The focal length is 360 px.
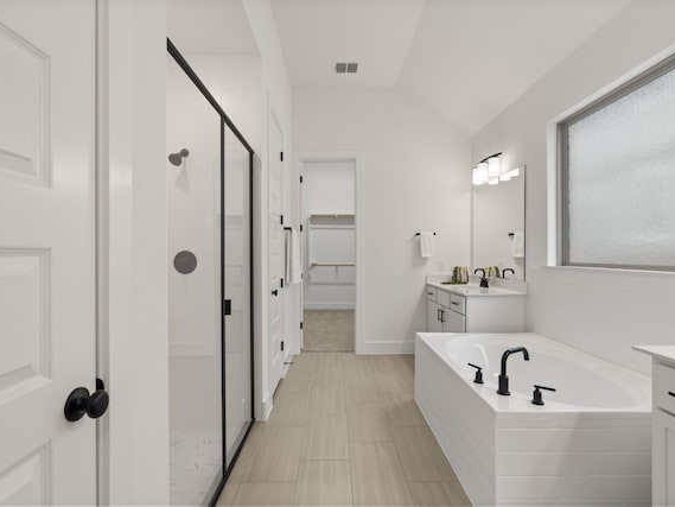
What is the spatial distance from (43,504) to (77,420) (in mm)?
126

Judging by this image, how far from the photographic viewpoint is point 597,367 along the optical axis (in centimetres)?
206

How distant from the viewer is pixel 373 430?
233cm

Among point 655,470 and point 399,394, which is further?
point 399,394

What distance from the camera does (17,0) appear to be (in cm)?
55

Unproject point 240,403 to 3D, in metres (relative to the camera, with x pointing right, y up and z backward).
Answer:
(-0.57, -0.88, -2.11)

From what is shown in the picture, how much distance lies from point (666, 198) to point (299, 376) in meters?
2.92

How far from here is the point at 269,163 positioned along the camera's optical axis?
2691 mm

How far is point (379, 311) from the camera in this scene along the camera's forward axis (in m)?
4.12

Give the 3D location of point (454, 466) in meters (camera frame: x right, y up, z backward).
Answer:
(0.61, -1.10, -1.87)

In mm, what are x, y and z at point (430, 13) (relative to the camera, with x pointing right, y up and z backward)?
(724, 1878, -2814)

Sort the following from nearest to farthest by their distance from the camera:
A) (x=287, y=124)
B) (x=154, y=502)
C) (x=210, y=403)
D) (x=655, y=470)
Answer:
(x=154, y=502) < (x=655, y=470) < (x=210, y=403) < (x=287, y=124)

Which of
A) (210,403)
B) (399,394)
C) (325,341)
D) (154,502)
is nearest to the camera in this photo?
(154,502)

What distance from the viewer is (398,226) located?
4.13m

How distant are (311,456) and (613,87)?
2.81 metres

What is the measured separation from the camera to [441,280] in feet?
13.5

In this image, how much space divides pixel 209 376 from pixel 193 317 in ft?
1.06

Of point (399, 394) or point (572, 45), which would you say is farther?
point (399, 394)

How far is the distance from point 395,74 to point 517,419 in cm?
347

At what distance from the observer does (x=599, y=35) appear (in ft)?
7.11

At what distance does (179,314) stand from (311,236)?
5759 millimetres

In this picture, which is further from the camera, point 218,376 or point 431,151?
point 431,151

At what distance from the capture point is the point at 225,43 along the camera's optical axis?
2.18m
